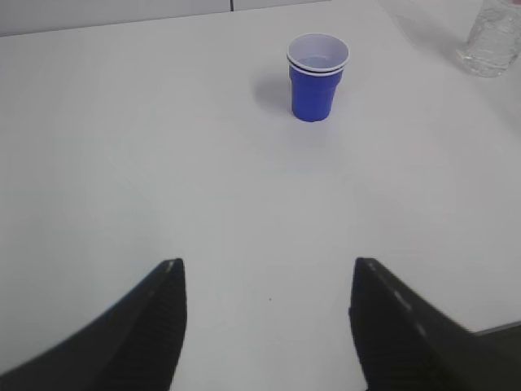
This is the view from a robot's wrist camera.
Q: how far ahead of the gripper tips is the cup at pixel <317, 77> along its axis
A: around 35.0 cm
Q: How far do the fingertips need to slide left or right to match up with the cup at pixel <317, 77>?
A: 5.7 cm right
